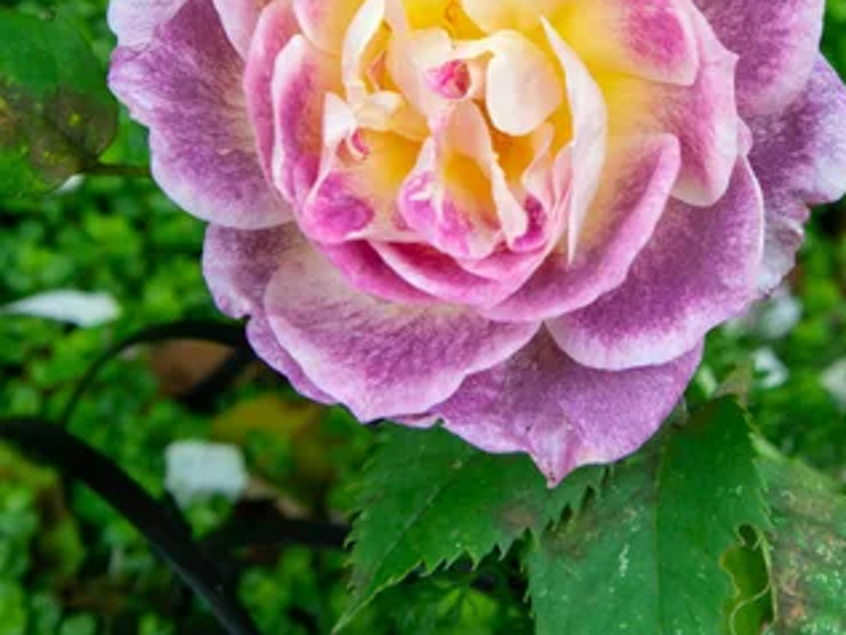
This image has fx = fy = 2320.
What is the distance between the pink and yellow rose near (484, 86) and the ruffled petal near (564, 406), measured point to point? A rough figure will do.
4 cm.
